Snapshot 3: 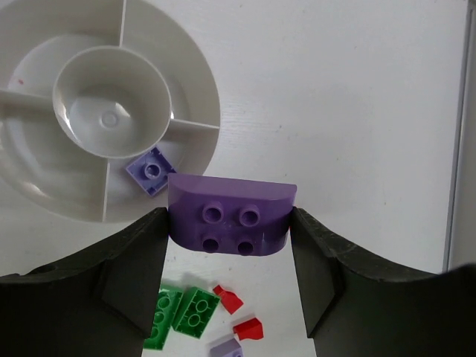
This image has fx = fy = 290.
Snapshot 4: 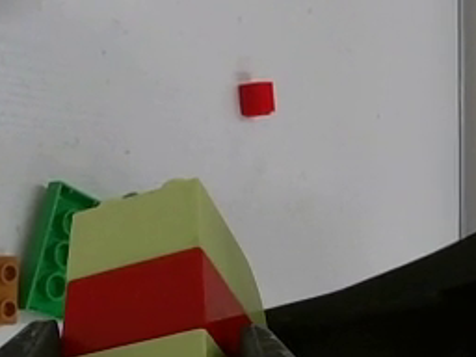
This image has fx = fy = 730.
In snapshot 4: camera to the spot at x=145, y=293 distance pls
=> Approximately 0.143 meters.
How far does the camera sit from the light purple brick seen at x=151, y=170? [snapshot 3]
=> 0.239 meters or so.
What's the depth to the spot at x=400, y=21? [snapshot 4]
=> Its depth is about 0.668 meters.
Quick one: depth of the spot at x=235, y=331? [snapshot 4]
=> 0.151 meters from the camera.
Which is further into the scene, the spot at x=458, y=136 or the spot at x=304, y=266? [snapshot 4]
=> It would be the spot at x=458, y=136.
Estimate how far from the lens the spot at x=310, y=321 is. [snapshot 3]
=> The depth is 0.106 meters.
